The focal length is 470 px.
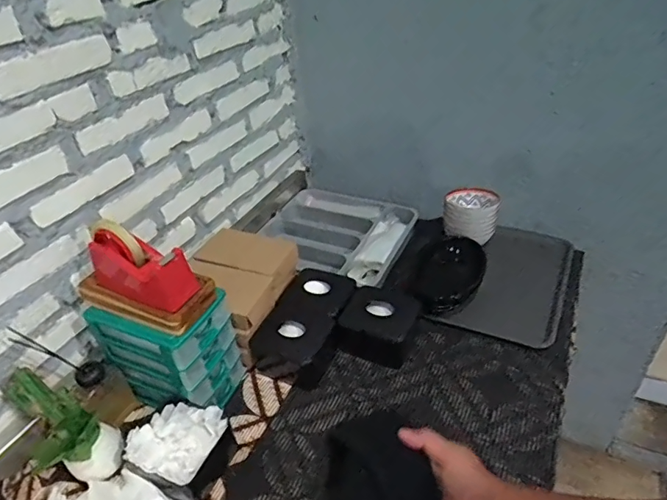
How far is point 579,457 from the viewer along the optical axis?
1.667 m

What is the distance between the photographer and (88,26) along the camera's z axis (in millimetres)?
720

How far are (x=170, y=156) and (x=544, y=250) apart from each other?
91.6 centimetres

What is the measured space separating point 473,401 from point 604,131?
0.535 meters

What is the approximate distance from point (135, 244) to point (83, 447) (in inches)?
12.29

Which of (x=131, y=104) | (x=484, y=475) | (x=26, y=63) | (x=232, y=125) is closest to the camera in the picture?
(x=484, y=475)

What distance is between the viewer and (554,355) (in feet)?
2.791

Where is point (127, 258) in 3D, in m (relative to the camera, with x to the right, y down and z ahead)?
(-0.305, 0.013, 0.698)

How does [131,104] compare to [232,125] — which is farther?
[232,125]

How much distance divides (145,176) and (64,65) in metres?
0.233

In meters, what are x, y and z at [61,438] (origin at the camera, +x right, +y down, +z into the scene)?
(-0.411, 0.285, 0.713)

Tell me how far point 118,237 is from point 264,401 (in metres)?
0.382

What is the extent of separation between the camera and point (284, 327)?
868 millimetres

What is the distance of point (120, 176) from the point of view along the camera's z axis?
83.1 cm

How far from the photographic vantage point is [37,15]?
0.652 m

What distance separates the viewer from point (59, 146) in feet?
2.362

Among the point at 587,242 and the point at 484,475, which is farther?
the point at 587,242

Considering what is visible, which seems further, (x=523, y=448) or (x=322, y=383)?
(x=322, y=383)

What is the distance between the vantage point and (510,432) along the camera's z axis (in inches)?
29.97

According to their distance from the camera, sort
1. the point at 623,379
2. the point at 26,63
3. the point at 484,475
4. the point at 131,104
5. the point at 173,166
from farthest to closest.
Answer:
the point at 623,379
the point at 173,166
the point at 131,104
the point at 26,63
the point at 484,475

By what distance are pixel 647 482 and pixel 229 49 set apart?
1.871m

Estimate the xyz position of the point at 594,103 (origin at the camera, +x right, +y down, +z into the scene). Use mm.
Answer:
(408, -229, 738)

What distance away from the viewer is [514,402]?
804 millimetres
